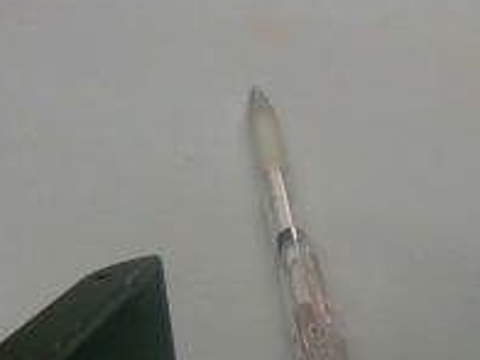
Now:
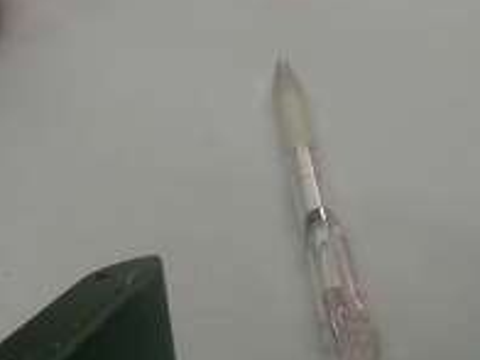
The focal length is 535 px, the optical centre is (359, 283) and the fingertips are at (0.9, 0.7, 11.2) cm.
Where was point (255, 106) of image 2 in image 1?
[228, 128]
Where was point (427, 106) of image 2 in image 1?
[395, 126]
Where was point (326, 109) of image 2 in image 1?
[298, 131]
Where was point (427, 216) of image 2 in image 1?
[395, 232]
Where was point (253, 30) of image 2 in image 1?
[227, 56]
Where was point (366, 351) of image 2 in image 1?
out of view
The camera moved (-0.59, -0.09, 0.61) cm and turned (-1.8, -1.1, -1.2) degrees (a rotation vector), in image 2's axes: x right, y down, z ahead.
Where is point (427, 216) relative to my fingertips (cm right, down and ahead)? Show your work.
Same point in image 1: (395, 232)
Lens distortion: small
Without the rotation = (395, 232) rotated by (1.8, 1.1, 1.2) degrees = (407, 216)
Shift in x = 407 - 427 = -20 px
Pixels from centre = 407 - 359 = 48 px
Depth = (focal length * move right - pixels from centre * move ahead) / shift = (535 * (-0.59) - 48 * 0.61) / (-20) = (-315.65 - 29.28) / (-20) = -344.93 / (-20) = 17.2 cm
Right of the camera = (x - centre x) * depth / focal length = (427 - 359) * 17.2 / 535 = 2.2 cm
Down from the camera = (y - centre y) * depth / focal length = (216 - 283) * 17.2 / 535 = -2.2 cm
Offset = (right, down, depth) - fingertips = (2.2, -2.2, 17.2) - (0.9, 0.7, 11.2) = (1.3, -2.9, 6.0) cm
Between the fingers? no
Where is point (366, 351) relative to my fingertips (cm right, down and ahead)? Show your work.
Same point in image 1: out of view, so can't triangulate
Estimated depth: about 14.9 cm
Right of the camera = (x - centre x) * depth / focal length = (366 - 359) * 14.9 / 535 = 0.2 cm
Down from the camera = (y - centre y) * depth / focal length = (351 - 283) * 14.9 / 535 = 1.9 cm
Offset = (right, down, depth) - fingertips = (0.2, 1.9, 14.9) - (0.9, 0.7, 11.2) = (-0.7, 1.2, 3.7) cm
Between the fingers? no
